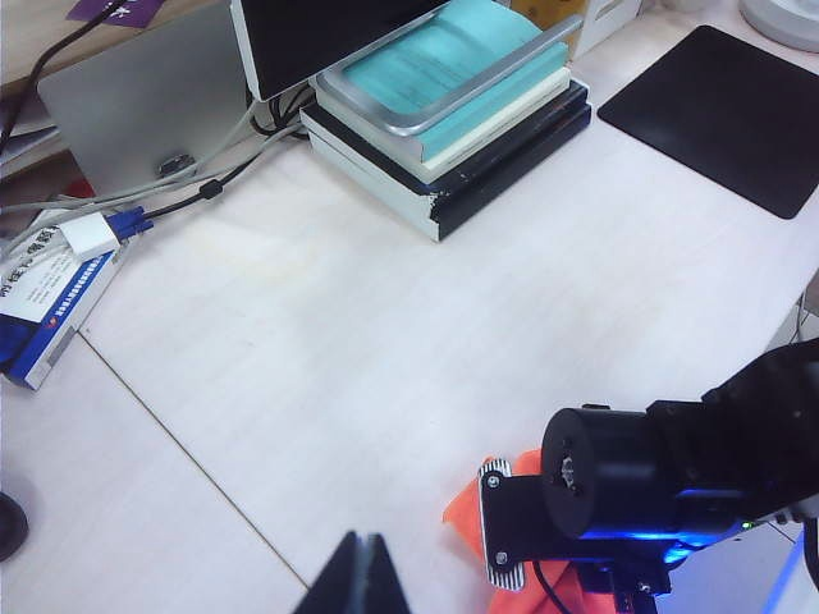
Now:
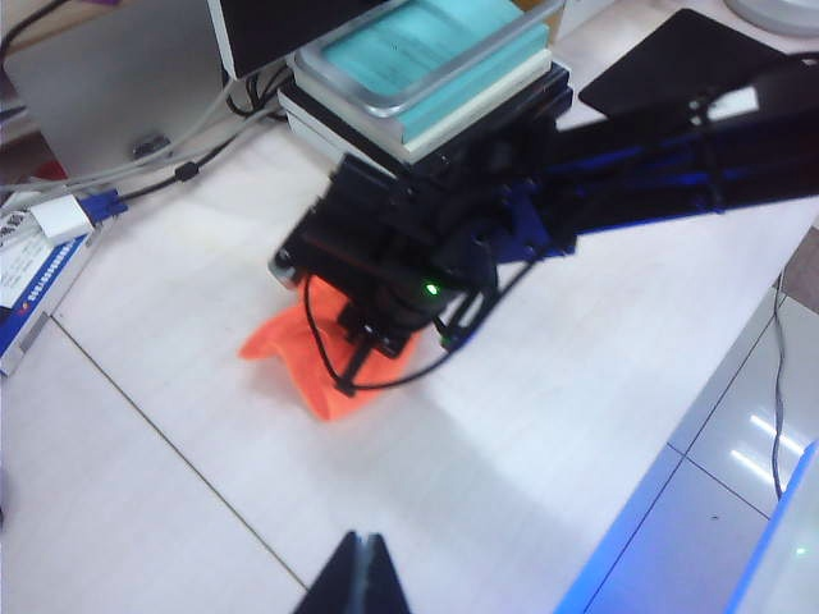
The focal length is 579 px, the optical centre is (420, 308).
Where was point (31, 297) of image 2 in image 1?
[59, 312]
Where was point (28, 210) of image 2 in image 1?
[57, 227]
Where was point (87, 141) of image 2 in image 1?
[115, 160]
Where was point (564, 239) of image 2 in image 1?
moved
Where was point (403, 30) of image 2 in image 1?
[424, 50]
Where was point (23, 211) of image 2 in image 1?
[52, 228]
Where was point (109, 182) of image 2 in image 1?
[135, 199]
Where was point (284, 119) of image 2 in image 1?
[306, 138]
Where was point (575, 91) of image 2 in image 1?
[593, 109]
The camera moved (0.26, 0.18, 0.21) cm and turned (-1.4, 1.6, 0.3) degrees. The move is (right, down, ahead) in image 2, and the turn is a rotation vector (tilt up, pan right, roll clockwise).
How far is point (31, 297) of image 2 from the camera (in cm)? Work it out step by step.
Match in image 1: (59, 312)
Lens distortion: small
Corrected for the turn = (59, 312) rotated by (1.4, -1.6, -0.3) degrees = (36, 300)
Parallax in x = 36 − 31 = 5 px, too small to triangulate
Depth ≈ 52.4 cm
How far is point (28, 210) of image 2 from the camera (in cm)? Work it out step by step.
Match in image 1: (57, 227)
Lens distortion: small
Corrected for the turn = (57, 227) rotated by (1.4, -1.6, -0.3) degrees = (32, 213)
Parallax in x = 32 − 28 = 4 px, too small to triangulate
Depth ≈ 56.6 cm
